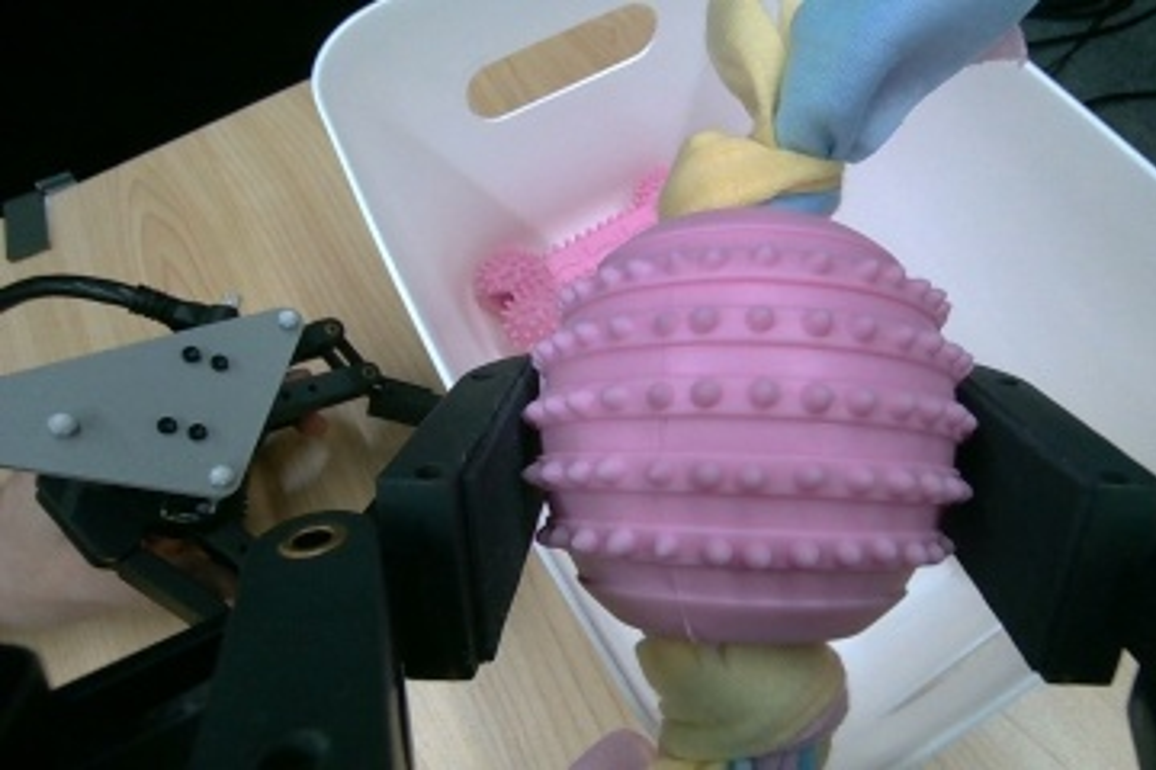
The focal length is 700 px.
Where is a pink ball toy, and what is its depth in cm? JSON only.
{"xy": [753, 425], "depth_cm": 7.1}
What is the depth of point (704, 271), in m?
0.08
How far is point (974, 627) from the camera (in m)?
0.21
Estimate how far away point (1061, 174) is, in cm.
20.3
